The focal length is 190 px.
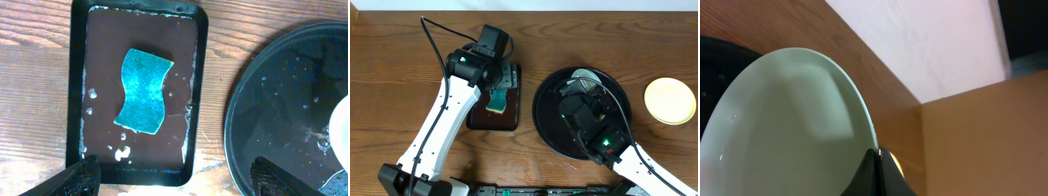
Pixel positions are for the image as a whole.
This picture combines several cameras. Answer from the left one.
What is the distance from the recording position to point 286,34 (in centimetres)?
30.4

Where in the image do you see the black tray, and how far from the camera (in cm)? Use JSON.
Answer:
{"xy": [279, 110], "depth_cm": 32.6}

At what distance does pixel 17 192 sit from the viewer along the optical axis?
310mm

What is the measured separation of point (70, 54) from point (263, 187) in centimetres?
27.5

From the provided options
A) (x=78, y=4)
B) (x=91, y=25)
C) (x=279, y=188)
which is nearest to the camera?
(x=279, y=188)

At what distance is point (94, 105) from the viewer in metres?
0.301

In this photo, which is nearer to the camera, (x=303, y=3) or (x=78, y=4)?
(x=78, y=4)

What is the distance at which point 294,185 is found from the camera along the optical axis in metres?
0.065

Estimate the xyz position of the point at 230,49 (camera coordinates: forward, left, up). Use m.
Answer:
(0.314, -0.095, 0.081)

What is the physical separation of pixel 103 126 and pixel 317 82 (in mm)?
374

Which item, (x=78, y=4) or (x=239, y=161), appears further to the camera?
(x=239, y=161)

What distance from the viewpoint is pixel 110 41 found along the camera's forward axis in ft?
0.965

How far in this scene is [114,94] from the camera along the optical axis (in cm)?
30.2

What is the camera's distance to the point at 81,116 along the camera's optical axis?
0.301 m

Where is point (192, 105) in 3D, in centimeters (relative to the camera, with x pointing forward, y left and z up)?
(31.0, -3.1, -1.2)

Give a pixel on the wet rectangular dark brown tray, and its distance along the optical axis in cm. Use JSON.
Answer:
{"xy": [81, 64], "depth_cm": 28.8}

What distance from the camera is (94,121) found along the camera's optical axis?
0.997ft

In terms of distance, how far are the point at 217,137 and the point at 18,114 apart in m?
0.325

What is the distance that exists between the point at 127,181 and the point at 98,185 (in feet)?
0.741

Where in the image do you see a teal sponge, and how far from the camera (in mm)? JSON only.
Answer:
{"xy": [143, 89], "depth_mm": 284}
